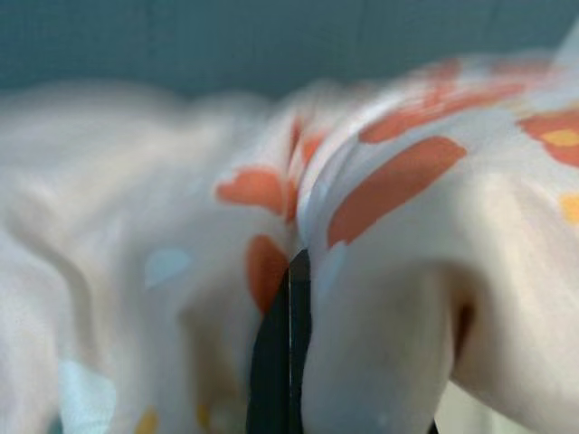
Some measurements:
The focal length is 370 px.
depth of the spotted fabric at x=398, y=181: 7 cm.
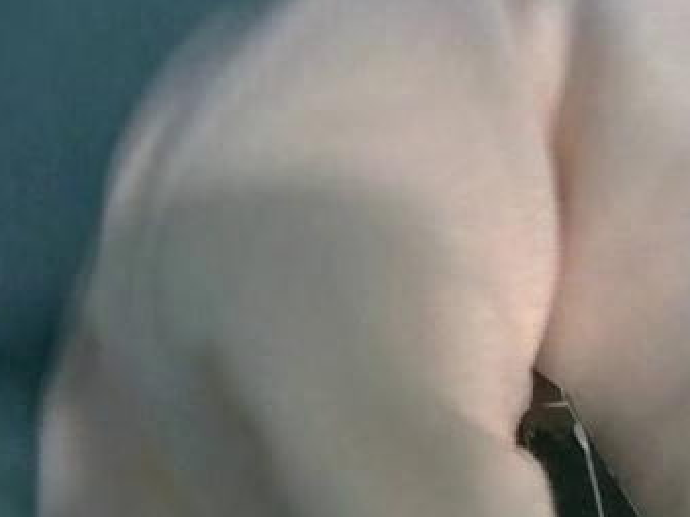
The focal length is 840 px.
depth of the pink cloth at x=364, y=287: 7 cm.
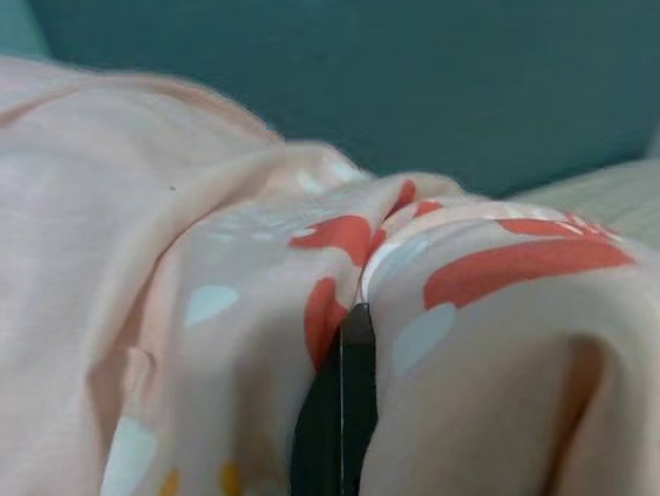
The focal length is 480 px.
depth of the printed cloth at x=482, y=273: 7 cm.
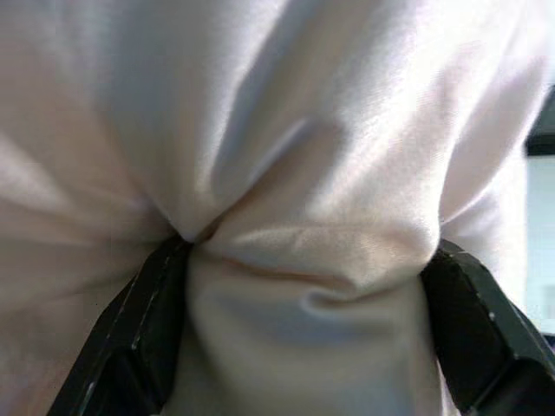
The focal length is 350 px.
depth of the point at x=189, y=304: 8 cm.
